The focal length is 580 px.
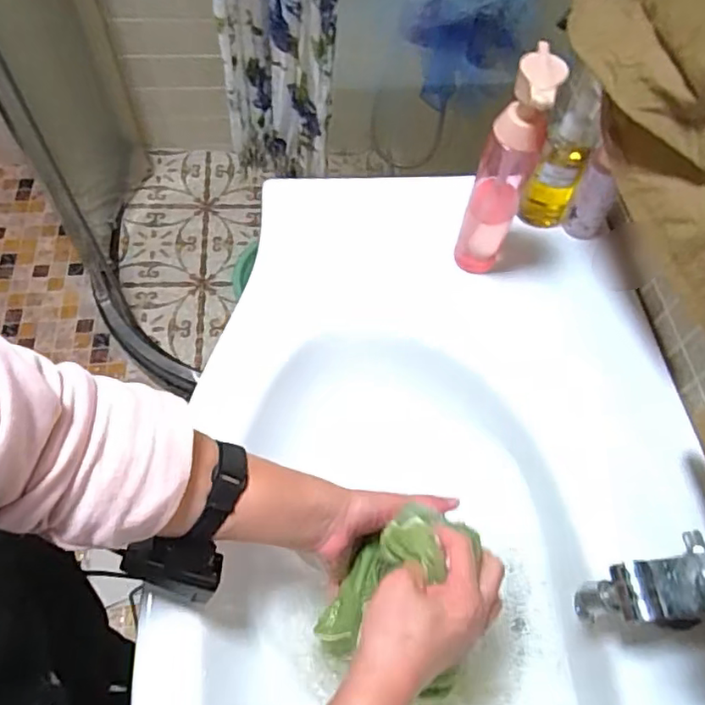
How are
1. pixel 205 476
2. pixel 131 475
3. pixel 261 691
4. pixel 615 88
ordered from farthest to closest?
pixel 261 691, pixel 615 88, pixel 205 476, pixel 131 475

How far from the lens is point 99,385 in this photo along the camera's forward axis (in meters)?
0.362

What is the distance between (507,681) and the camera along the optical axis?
0.553m

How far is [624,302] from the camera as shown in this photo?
2.110 feet

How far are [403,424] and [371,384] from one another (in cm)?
6.2

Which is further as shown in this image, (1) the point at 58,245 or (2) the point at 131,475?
(1) the point at 58,245

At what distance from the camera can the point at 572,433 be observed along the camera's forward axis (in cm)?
62.4

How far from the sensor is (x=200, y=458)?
0.402 m

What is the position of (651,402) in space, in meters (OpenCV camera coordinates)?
(0.321, 0.053, 0.622)

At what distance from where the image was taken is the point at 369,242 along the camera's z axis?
699mm

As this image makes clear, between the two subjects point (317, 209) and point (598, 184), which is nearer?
point (598, 184)

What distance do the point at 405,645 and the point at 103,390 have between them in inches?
9.49

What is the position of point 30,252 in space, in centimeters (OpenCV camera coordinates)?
(-103.4, -32.2, 185.5)

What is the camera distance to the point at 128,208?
1860mm

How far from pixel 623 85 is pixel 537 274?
0.820 ft

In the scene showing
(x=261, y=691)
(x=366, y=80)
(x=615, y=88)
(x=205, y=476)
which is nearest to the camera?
(x=205, y=476)

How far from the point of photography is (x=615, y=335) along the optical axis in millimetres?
641

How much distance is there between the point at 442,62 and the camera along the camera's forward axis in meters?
0.799

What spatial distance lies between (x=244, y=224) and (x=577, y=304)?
1.418m

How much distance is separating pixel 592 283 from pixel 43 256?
1738 mm

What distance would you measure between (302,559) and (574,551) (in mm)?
277

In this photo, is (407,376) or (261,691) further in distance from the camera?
(407,376)

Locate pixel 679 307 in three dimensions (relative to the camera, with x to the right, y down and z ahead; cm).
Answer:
(33.4, -4.6, 59.1)
